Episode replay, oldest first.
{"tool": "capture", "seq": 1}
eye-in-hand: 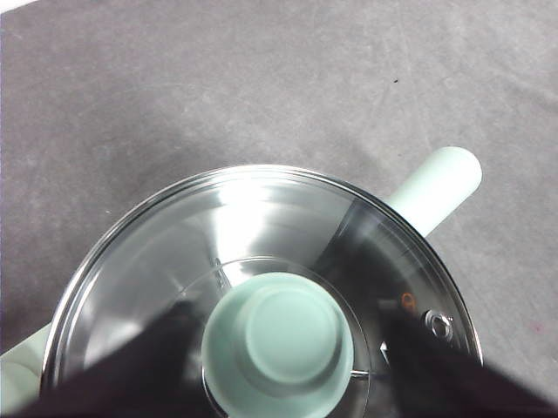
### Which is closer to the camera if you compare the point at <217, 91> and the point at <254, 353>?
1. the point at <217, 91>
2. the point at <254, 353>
2

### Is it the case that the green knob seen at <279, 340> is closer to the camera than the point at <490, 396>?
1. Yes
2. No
2

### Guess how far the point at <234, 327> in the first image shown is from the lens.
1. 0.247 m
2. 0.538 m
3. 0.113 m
3

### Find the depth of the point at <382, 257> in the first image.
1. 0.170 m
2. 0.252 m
1

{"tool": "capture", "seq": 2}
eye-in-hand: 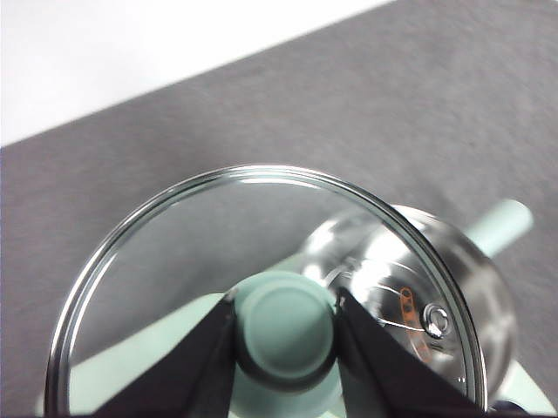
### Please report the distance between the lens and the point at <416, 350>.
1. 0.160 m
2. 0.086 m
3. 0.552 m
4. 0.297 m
1

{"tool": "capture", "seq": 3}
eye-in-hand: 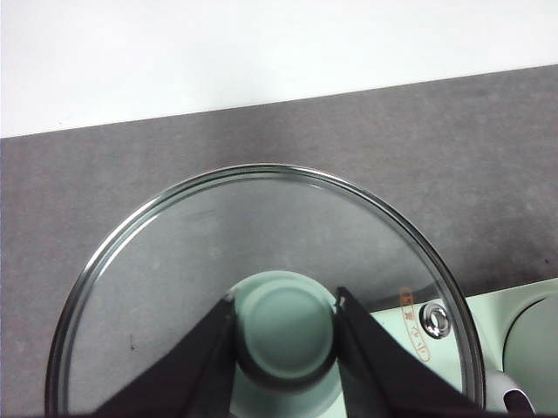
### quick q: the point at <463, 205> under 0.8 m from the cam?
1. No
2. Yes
2

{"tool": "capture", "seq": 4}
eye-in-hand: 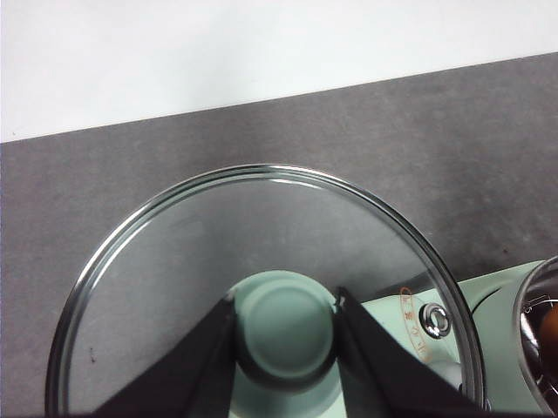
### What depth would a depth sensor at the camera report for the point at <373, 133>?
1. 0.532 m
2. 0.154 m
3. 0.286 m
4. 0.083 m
1

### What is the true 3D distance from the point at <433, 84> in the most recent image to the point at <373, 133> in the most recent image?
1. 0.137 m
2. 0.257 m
1

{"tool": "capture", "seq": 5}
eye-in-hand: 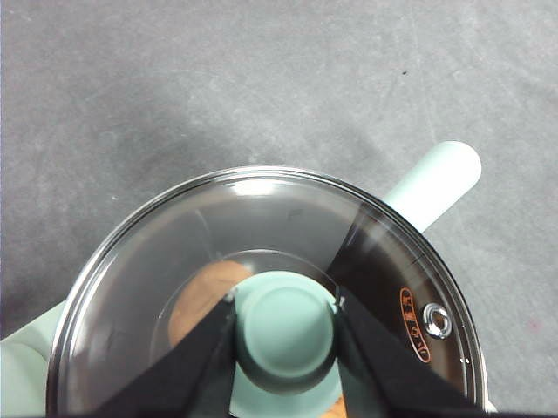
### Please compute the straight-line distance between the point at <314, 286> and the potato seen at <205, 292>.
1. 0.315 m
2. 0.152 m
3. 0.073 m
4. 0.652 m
3

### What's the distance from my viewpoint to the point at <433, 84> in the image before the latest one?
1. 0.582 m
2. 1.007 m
1

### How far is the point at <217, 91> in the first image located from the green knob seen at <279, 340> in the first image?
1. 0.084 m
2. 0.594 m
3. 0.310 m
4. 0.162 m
3

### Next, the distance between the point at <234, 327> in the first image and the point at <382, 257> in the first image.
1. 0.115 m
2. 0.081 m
2

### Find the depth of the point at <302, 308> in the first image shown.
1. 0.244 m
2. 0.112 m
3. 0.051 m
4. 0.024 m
2

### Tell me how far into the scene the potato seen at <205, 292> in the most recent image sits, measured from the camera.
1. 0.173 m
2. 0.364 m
1

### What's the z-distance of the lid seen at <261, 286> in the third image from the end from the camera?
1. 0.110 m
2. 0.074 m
1

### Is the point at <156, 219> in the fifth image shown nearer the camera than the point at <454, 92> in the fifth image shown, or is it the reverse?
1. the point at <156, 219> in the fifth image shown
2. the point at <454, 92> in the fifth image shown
1

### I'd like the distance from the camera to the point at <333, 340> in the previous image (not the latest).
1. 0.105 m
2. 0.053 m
1

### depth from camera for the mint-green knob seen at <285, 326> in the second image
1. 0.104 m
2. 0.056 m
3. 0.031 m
1

